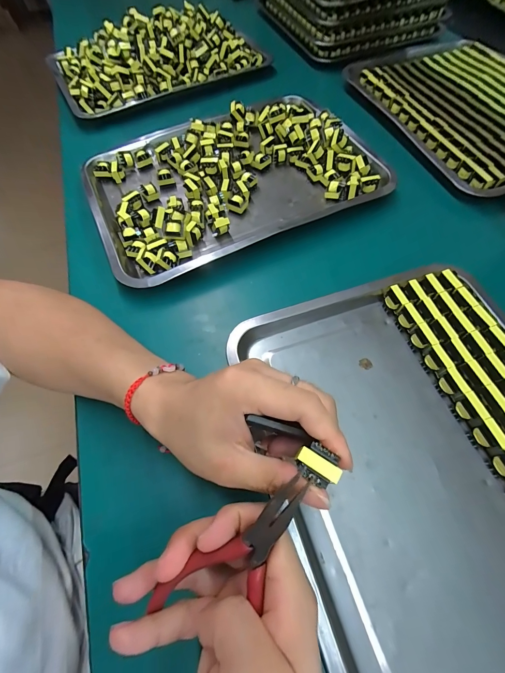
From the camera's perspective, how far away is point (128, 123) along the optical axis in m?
0.53

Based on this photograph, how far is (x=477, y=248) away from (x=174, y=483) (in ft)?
1.60

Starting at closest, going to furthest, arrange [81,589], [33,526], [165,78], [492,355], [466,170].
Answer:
1. [492,355]
2. [33,526]
3. [81,589]
4. [466,170]
5. [165,78]

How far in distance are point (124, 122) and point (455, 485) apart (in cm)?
69.8

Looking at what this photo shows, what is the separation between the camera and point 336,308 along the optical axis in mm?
324

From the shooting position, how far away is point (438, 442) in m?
0.26

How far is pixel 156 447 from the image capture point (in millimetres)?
266

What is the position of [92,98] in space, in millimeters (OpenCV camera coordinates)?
(-273, -407, 510)

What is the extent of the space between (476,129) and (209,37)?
0.51 m

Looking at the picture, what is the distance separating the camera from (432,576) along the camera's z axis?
0.720 feet

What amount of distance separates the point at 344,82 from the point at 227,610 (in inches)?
29.01

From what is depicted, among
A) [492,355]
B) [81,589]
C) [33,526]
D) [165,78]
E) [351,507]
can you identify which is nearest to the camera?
[351,507]

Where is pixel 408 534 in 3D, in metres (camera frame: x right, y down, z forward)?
(0.122, 0.155, 0.233)

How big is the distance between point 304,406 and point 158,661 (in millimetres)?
205

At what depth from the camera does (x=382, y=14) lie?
55.0 centimetres

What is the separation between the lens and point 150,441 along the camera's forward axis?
0.873 feet

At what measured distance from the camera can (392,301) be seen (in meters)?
0.31

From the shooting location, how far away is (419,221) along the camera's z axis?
45.0cm

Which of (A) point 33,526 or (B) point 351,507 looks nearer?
(B) point 351,507

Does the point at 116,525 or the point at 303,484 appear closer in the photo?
the point at 303,484

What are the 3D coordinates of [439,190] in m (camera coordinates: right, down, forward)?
(0.269, -0.209, 0.428)

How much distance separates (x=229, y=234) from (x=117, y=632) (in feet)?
1.20
